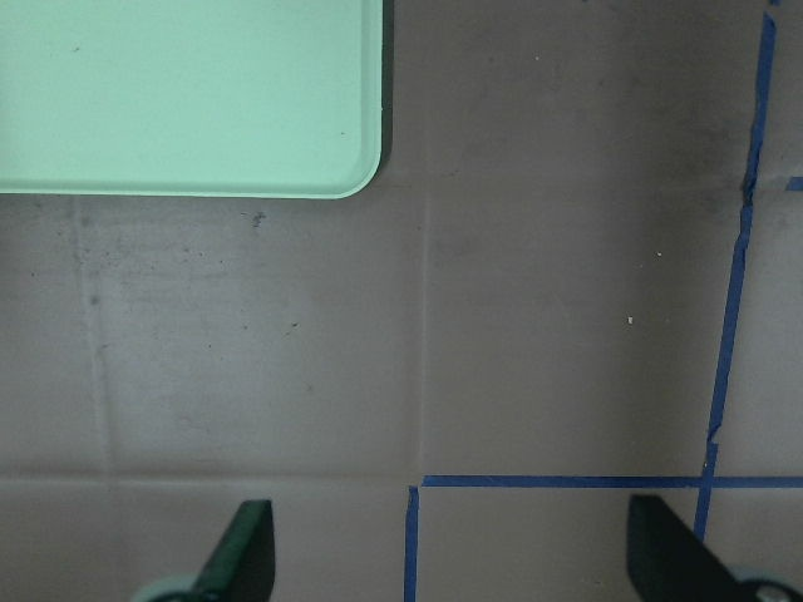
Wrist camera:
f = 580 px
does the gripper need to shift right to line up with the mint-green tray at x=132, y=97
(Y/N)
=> N.
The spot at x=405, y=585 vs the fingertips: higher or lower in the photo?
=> Lower.
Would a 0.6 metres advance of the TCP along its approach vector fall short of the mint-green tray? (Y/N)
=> N.
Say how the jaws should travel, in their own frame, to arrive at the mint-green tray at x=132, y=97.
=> Left: 0.199 metres; up: 0.172 metres; forward: 0.252 metres.
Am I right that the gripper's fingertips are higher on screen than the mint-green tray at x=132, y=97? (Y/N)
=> N.
